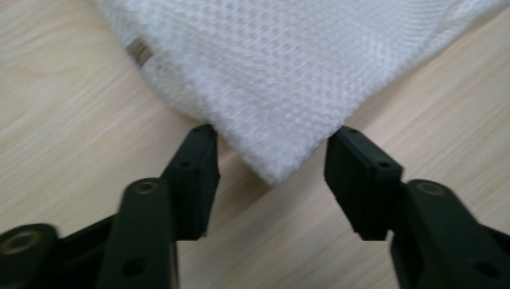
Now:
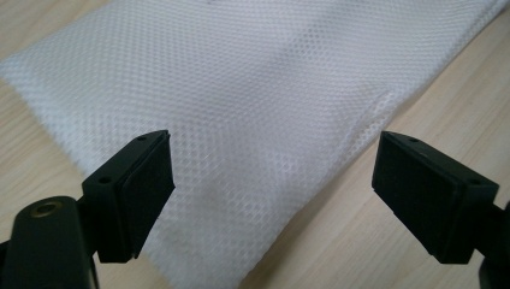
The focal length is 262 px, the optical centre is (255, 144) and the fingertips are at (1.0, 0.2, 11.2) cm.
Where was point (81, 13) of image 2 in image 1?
out of view
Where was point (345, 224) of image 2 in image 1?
[391, 136]
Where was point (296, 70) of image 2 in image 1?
out of view
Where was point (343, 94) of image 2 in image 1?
out of view
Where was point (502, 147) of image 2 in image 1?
out of view
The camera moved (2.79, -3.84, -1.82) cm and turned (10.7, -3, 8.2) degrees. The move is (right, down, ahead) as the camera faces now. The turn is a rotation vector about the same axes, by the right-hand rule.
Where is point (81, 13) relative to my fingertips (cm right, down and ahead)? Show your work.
In image 1: out of view, so can't triangulate
Estimated depth ≈ 20.2 cm
Right of the camera ≈ -13.6 cm
Down from the camera ≈ -10.2 cm
From the fingertips = (right, down, depth) − fingertips = (-13.6, -10.2, 20.2) − (1.0, 0.2, 11.2) = (-14.6, -10.4, 9.0) cm
If I closed now, would that point be between the fingertips? no
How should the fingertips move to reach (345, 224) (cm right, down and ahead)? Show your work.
In image 1: (391, 136)
Lens distortion: small
Corrected for the turn = (391, 136) rotated by (-10.7, 3, -8.2) degrees = (411, 164)
Shift in x = 411 − 345 = 66 px
Pixels from centre = 411 − 255 = 156 px
Depth = (focal length × move right − pixels from centre × move ahead) / shift = (262 × 2.79 − 156 × (-1.82)) / 66 = (730.98 − (-283.92)) / 66 = 1014.9 / 66 = 15.4 cm
Right of the camera = (x − centre x) × depth / focal length = (345 − 255) × 15.4 / 262 = 5.3 cm
Down from the camera = (y − centre y) × depth / focal length = (224 − 144) × 15.4 / 262 = 4.7 cm
From the fingertips = (right, down, depth) − fingertips = (5.3, 4.7, 15.4) − (1.0, 0.2, 11.2) = (4.3, 4.5, 4.2) cm
If I closed now, would that point be between the fingertips? no
